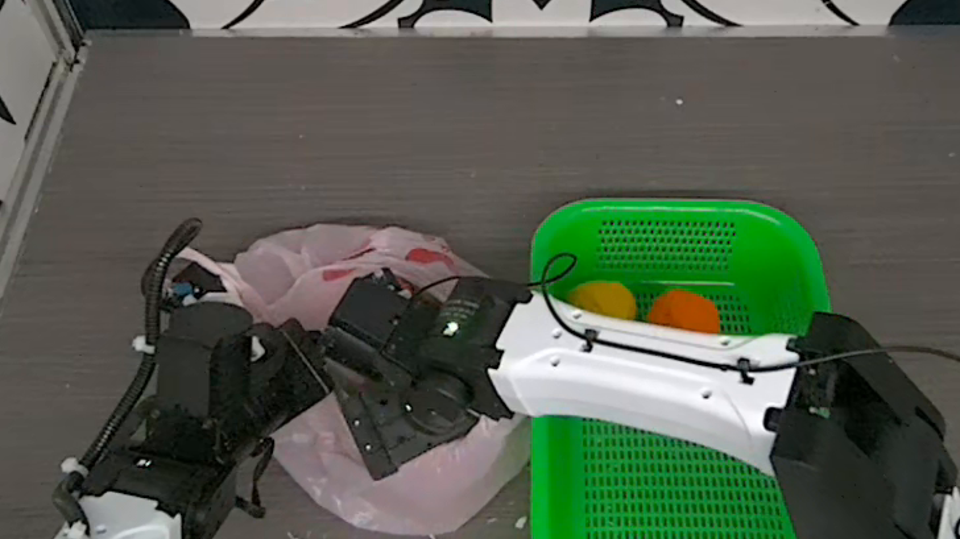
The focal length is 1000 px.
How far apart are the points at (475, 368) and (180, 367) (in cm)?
20.6
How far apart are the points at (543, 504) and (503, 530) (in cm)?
10.1
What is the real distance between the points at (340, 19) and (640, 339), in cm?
79.5
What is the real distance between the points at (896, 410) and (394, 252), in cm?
47.6
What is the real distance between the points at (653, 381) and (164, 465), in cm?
32.1
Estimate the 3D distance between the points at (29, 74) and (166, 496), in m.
0.80
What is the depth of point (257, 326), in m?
0.70
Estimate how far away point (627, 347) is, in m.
0.58
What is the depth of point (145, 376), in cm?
67.1
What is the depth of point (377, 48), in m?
1.27
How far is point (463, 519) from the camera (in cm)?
82.7
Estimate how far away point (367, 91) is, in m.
1.26
